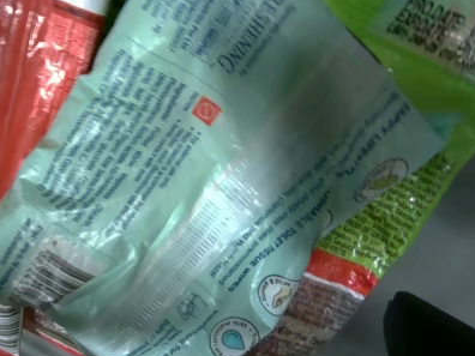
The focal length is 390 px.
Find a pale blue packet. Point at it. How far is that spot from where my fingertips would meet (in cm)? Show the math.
Where the fingertips would meet: at (188, 313), depth ≈ 9.5 cm
Pale blue packet: at (238, 128), depth ≈ 8.7 cm
Ahead = object depth - fingertip depth = 8.7 - 9.5 = -0.8 cm
Right of the fingertips ≈ 1.1 cm
Down from the fingertips ≈ -4.4 cm
Distance = √(ahead² + right² + down²) = √((-0.8)² + 1.1² + (-4.4)²) = 4.6 cm
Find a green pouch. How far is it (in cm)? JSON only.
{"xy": [468, 30], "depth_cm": 9.5}
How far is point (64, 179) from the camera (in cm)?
9.5
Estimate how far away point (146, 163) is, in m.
0.09
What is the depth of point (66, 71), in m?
0.10
